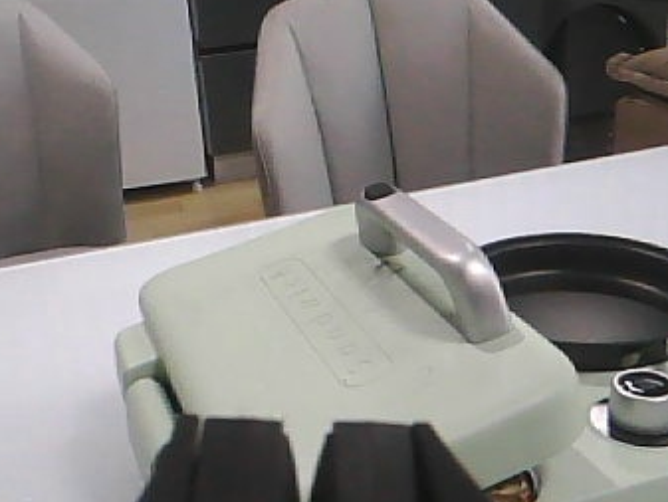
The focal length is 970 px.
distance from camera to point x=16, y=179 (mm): 1732
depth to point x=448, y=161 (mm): 1517
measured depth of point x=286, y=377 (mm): 461
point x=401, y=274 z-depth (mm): 523
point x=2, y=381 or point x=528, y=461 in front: point x=528, y=461
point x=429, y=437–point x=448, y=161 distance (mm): 1426
